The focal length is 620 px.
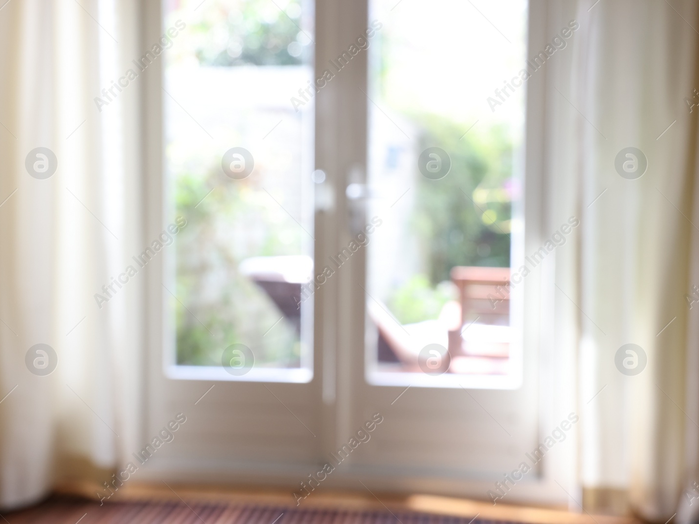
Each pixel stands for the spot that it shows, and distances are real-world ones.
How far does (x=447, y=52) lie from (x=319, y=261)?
0.82m

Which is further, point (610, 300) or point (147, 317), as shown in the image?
point (147, 317)

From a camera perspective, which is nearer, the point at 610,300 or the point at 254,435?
the point at 610,300

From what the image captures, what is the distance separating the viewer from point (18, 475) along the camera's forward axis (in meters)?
1.94

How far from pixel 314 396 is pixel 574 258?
3.25ft

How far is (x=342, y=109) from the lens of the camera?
2105 mm

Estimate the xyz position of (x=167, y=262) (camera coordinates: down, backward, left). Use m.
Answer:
(0.00, -2.19, 0.65)

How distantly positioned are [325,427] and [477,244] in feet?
2.73

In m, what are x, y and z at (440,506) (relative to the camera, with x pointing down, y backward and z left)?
(0.80, -2.02, -0.30)

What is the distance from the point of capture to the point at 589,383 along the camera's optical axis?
1.88m

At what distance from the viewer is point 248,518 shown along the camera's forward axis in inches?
76.1

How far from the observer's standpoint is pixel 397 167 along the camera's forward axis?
2.12m

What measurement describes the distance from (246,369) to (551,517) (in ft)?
3.68

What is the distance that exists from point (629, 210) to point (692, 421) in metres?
0.63

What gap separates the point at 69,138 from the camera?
2.00m

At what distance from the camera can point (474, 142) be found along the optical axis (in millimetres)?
2080

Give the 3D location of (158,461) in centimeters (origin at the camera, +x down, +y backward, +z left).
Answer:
(72, -221, 69)

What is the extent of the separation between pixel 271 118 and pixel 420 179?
56 cm

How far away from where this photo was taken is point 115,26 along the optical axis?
2.02 meters

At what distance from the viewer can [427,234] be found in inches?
84.1
